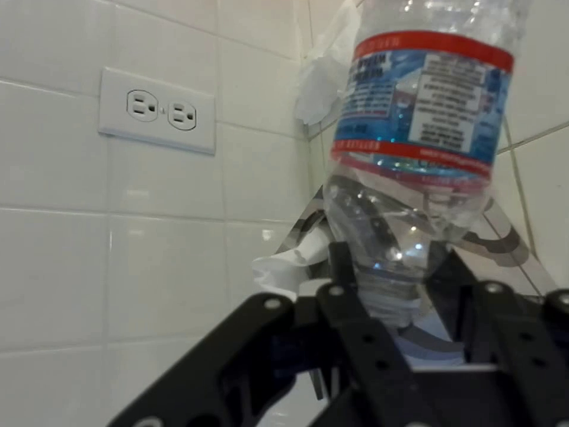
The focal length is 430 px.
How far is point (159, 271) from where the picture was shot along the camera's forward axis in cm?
39.0

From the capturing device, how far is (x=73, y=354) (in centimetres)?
34.0

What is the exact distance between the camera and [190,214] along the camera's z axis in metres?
0.422

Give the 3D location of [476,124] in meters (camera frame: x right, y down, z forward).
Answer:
(0.060, -0.028, 0.132)

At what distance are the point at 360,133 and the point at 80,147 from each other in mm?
318

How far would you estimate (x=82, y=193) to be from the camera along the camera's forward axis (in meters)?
0.378

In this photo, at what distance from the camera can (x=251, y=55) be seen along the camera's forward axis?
525 mm

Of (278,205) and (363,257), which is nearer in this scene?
(363,257)

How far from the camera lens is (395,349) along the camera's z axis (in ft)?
0.305

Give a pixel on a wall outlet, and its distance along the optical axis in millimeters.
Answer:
(158,111), 436 millimeters

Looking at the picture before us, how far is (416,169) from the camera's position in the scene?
0.134 m

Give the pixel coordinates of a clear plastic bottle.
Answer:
(425, 107)

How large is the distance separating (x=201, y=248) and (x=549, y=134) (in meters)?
0.301

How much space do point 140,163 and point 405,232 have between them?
0.324 meters

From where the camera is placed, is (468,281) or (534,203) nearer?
(468,281)

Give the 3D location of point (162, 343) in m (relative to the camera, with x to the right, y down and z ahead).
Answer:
(-0.103, 0.110, 0.374)

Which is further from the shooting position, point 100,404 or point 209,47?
point 209,47

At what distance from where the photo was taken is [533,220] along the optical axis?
283 millimetres

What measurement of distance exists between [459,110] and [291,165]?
1.245 feet
